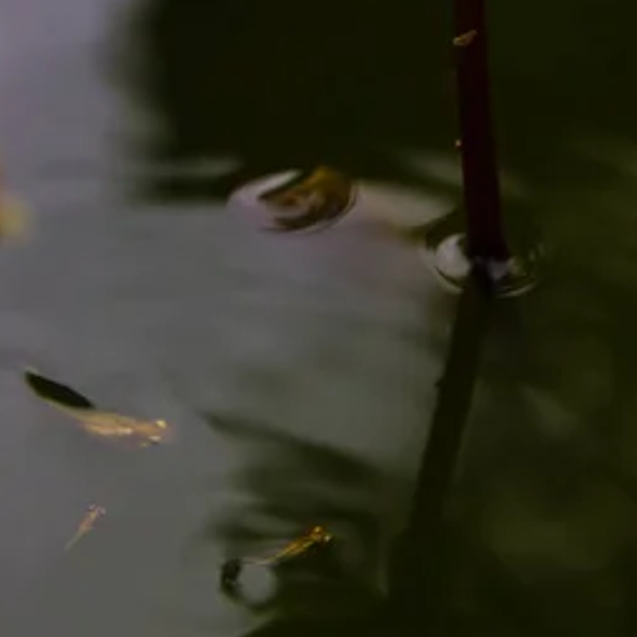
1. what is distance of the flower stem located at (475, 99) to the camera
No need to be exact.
about 55 cm
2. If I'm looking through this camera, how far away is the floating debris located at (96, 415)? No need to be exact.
about 54 cm
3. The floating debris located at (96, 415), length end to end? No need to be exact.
about 3 cm
